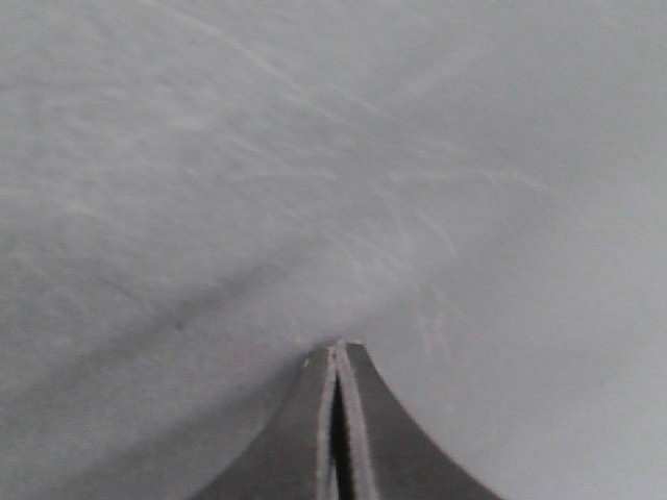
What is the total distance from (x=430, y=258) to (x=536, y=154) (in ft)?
0.145

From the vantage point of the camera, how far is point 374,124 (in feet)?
0.432

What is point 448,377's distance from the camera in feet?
0.465

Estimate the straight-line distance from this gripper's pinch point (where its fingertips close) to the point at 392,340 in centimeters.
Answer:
2.3

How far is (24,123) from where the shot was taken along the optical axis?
108 mm

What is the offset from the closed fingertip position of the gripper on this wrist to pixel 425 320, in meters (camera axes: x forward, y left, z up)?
(0.023, -0.024, 0.010)

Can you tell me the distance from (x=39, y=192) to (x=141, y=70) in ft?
0.111

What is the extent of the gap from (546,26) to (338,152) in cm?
7.3

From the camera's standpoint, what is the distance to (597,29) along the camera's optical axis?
0.152 meters

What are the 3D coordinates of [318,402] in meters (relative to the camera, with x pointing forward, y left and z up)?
(0.087, 0.003, -0.028)

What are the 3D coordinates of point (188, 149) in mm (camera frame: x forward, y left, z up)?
(117, 34, 21)

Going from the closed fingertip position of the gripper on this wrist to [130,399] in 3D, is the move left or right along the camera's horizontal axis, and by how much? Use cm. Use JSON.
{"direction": "left", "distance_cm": 4.4}

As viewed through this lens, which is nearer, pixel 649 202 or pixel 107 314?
pixel 107 314

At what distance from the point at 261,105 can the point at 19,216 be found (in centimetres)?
5.7

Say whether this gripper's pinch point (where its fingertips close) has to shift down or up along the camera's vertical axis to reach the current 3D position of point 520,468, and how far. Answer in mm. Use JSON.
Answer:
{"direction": "down", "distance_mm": 34}

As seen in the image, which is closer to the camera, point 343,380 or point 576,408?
point 343,380

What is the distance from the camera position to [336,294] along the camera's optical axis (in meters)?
0.128

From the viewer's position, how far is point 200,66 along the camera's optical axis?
0.382ft

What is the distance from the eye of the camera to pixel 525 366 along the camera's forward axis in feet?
0.484

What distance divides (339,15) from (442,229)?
0.201 ft

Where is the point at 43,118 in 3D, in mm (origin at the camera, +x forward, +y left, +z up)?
(109, 62, 26)

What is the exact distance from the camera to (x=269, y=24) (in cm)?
12.1

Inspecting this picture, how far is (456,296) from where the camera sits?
0.143 metres
